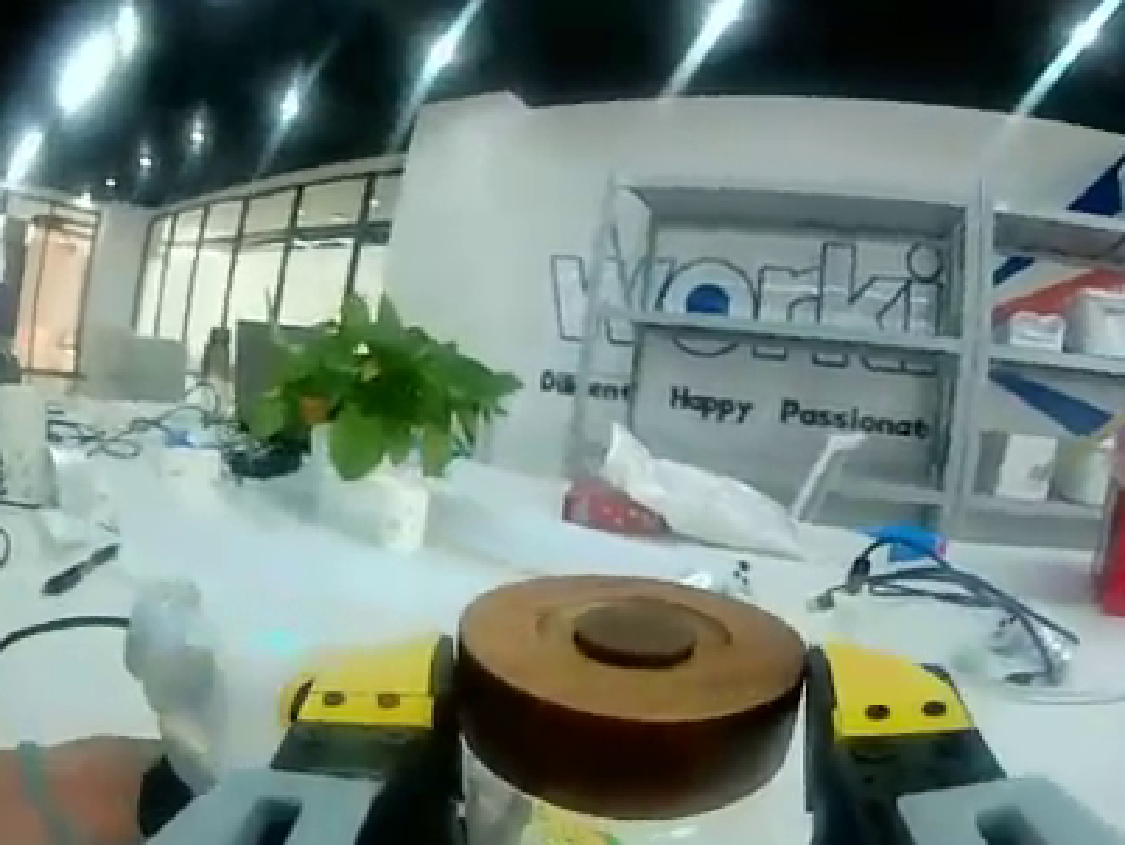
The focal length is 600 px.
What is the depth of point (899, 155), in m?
2.80
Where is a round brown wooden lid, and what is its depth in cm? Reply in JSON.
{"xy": [628, 698], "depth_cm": 8.5}
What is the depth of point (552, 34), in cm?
304.0
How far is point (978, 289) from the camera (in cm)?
196.9
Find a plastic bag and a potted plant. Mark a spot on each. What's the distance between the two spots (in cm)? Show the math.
Plastic bag: at (709, 507), depth: about 87.4 cm
Potted plant: at (398, 401), depth: about 71.7 cm
Gap in the image plane: about 44.4 cm
Depth gap = 87.4 - 71.7 = 15.7 cm
Distance = sqrt(gap in the image plane^2 + depth gap^2) = sqrt(44.4^2 + 15.7^2) = 47.1 cm
